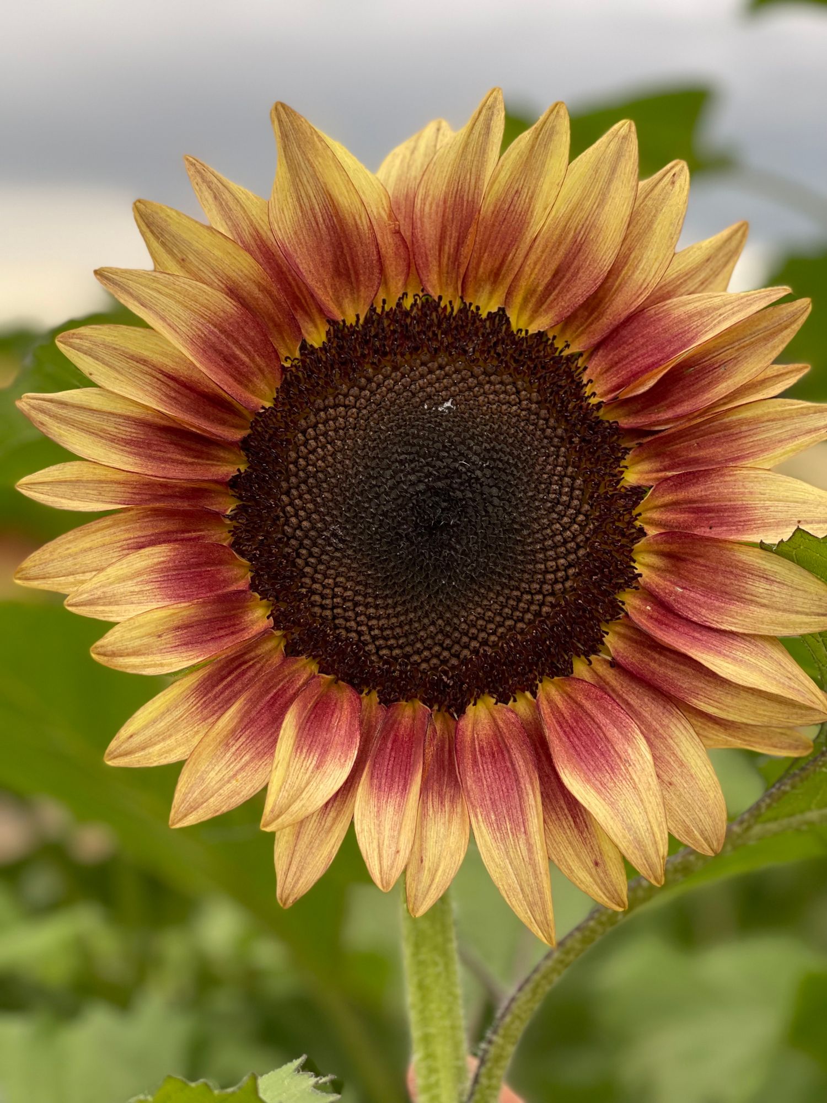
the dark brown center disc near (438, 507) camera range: 0.33 meters.
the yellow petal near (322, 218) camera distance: 0.31 meters.
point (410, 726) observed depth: 0.33 meters.
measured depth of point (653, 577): 0.33 meters.
